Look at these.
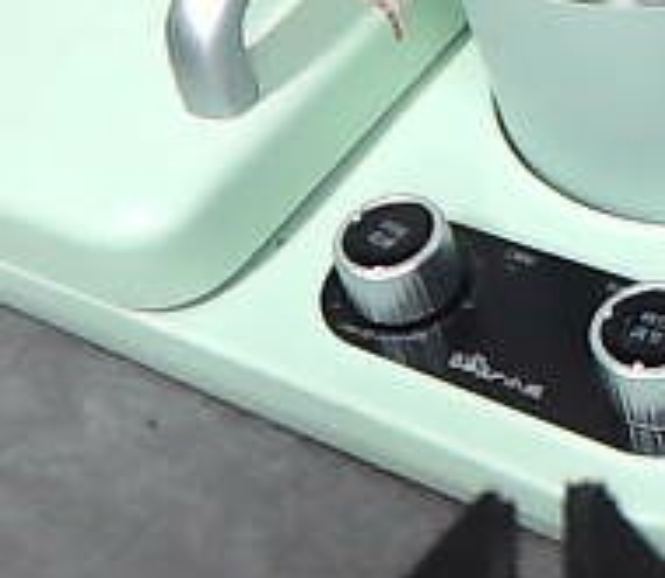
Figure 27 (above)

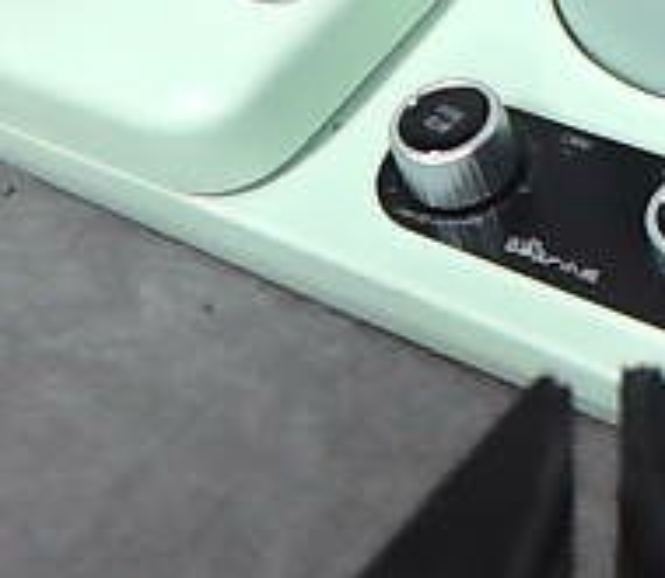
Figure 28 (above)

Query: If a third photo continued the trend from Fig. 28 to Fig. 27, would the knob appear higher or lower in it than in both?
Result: lower
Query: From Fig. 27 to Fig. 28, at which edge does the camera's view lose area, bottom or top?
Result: top
